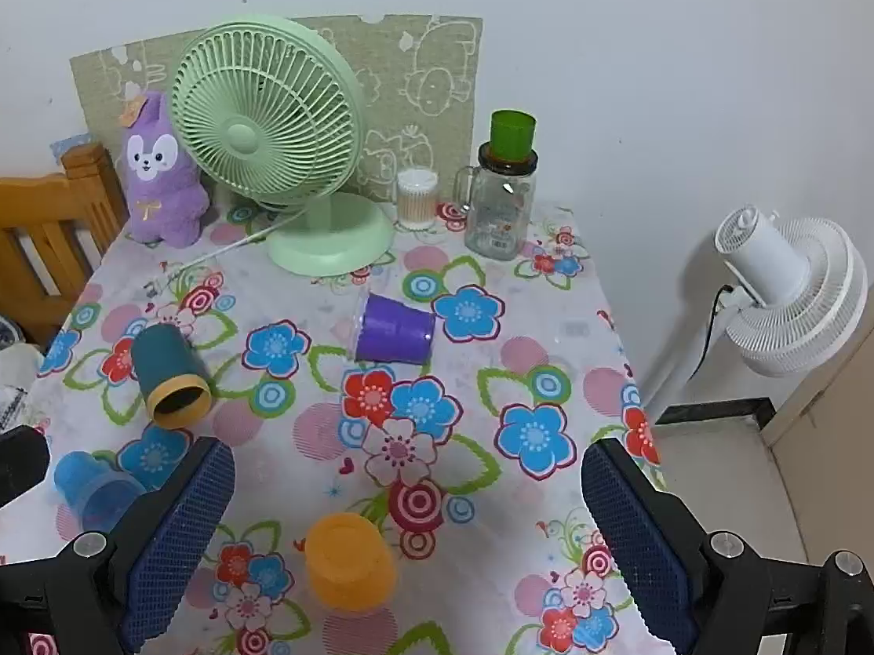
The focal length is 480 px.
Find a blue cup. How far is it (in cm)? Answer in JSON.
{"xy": [94, 489], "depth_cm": 31.7}
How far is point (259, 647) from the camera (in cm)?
30.2
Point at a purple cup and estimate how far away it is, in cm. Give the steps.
Location: (395, 329)
Edges: (361, 327), (432, 339)
Size in pixels = sqrt((432 - 361)**2 + (339 - 327)**2) = 72 px
True size ~ 7.1 cm
Distance from the camera = focal length * true size / size in pixels = 480 * 7.1 / 72 = 47.3 cm
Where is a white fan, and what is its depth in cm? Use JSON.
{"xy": [787, 292], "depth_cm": 58.4}
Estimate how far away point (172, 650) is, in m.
0.290
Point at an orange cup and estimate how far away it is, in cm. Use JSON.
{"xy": [349, 562], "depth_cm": 28.8}
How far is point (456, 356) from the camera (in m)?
0.515
